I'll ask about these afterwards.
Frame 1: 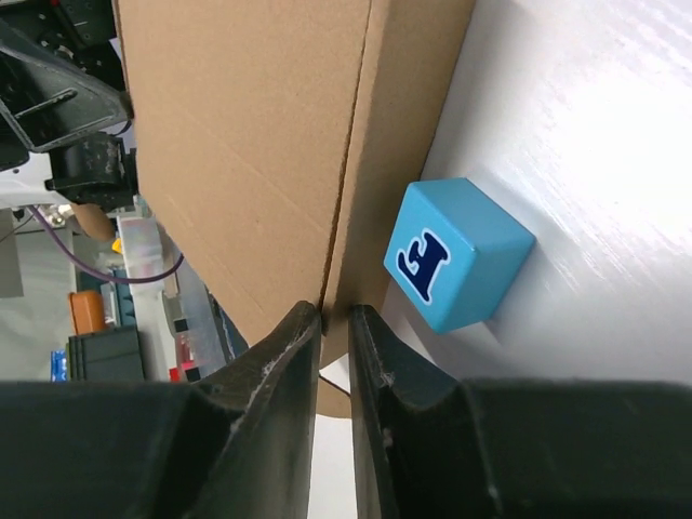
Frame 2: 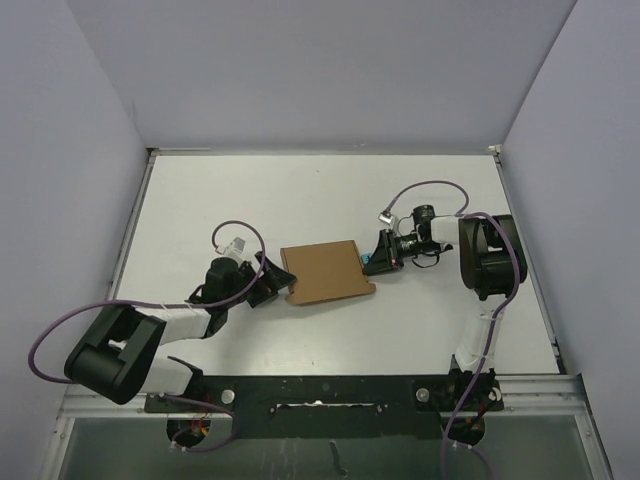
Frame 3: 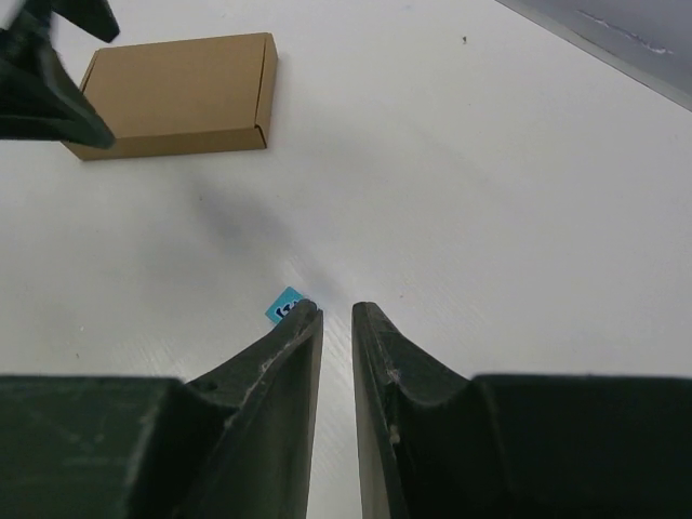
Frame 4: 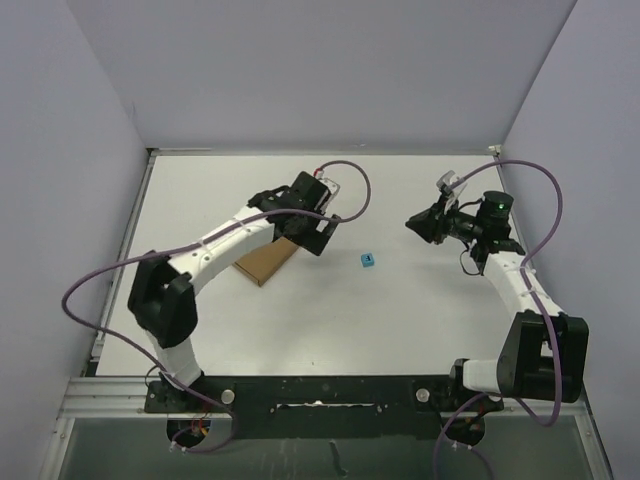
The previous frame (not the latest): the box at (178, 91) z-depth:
16.8 inches
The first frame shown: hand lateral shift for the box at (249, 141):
1.3 inches left
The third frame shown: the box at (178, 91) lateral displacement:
6.5 inches left
